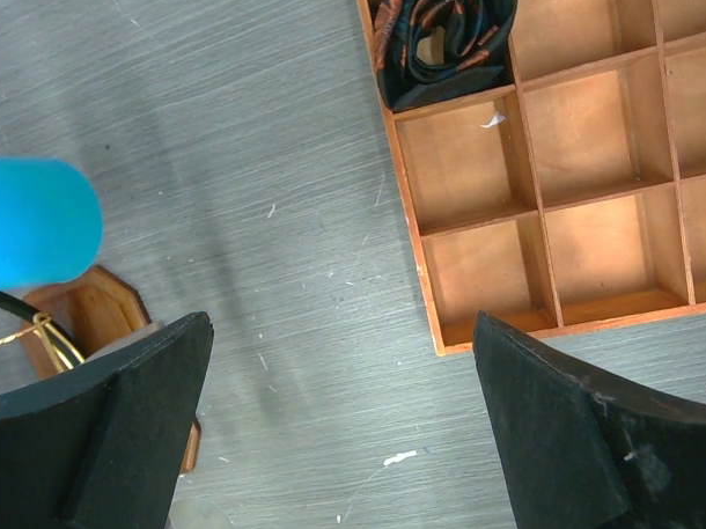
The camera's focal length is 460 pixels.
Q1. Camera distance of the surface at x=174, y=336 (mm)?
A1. 119 mm

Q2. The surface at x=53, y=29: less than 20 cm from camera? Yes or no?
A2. No

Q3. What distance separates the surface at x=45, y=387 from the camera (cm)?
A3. 8.5 cm

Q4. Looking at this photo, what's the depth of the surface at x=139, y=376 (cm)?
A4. 9.8 cm

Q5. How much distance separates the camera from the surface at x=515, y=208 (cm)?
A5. 33.5 cm

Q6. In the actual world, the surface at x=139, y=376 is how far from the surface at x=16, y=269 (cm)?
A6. 21.2 cm

